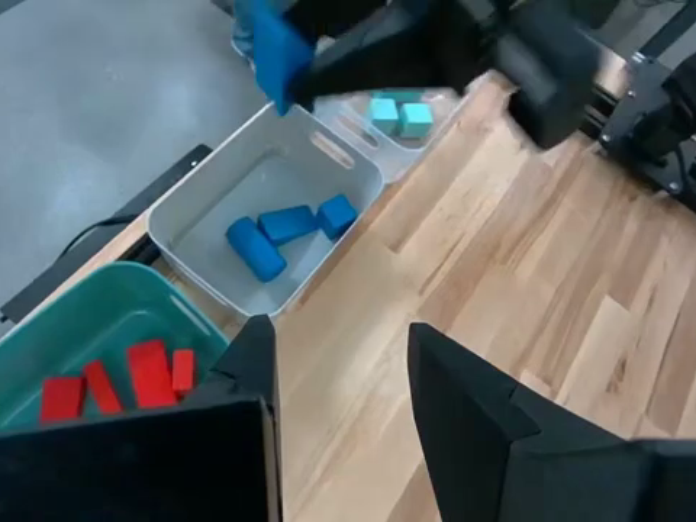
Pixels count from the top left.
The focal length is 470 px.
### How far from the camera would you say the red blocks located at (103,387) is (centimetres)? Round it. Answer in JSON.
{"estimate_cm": 38}

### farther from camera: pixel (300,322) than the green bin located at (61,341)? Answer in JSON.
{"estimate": true}

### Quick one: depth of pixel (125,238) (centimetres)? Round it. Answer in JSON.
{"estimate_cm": 45}

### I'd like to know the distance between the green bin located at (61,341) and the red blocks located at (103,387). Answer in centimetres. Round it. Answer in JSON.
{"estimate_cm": 5}

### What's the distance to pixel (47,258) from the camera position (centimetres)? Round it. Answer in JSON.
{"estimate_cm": 123}

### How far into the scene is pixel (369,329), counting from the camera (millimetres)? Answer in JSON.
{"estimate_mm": 473}

